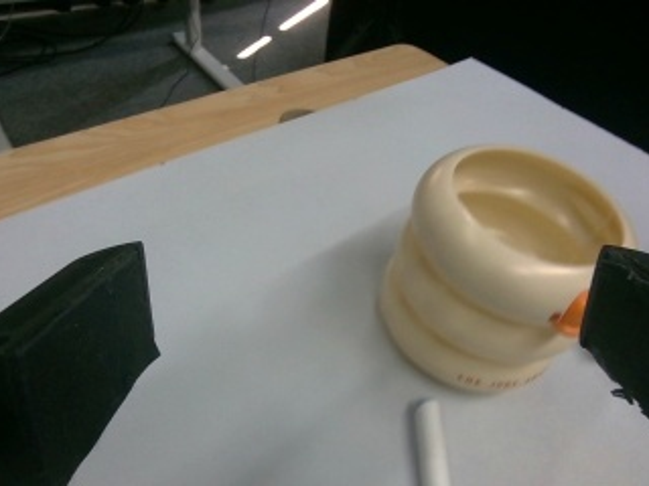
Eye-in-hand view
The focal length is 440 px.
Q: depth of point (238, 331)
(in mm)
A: Roughly 242 millimetres
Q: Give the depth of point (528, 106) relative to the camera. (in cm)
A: Roughly 47.6 centimetres
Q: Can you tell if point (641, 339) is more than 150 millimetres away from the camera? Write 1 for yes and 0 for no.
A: 0
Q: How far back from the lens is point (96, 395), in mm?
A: Roughly 71 millimetres
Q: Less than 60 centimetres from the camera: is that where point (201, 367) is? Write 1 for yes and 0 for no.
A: 1
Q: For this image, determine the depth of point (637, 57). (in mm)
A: Roughly 711 millimetres
